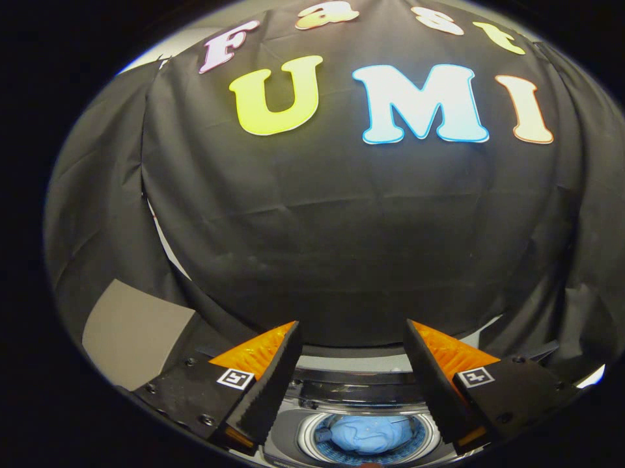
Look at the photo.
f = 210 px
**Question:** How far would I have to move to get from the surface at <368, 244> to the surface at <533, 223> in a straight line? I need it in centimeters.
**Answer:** 61.6 cm

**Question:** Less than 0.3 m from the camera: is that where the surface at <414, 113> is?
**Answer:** no

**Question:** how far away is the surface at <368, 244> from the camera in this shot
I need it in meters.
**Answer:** 0.674 m

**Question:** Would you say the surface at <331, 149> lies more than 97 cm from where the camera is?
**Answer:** no

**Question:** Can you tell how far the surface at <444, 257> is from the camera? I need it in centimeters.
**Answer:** 60.4 cm

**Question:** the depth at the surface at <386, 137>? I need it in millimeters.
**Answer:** 499 mm

